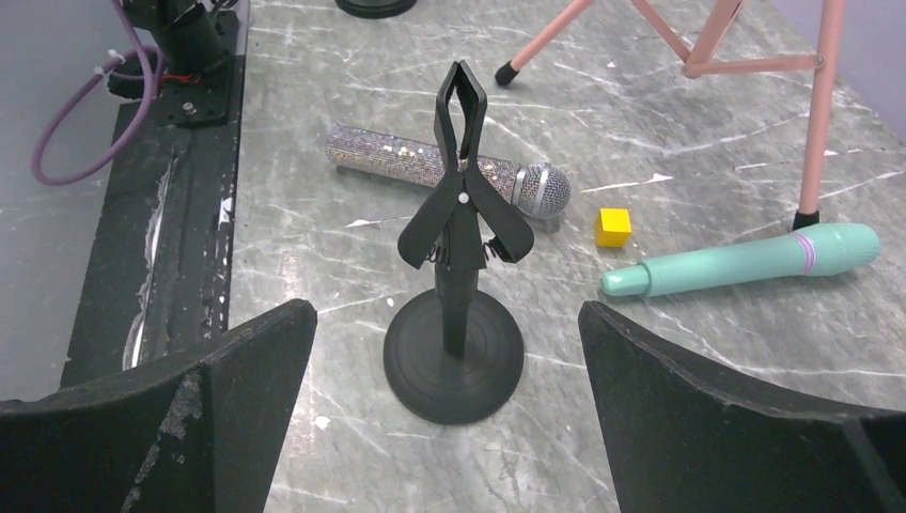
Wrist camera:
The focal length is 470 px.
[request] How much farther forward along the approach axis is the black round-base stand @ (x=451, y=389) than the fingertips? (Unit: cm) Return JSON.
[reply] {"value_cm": 6.4}
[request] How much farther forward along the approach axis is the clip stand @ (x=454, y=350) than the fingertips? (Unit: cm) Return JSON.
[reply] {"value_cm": 8.7}
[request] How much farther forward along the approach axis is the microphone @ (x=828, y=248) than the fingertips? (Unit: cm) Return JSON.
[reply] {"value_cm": 16.9}
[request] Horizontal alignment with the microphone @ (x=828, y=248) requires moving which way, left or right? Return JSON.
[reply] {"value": "right"}
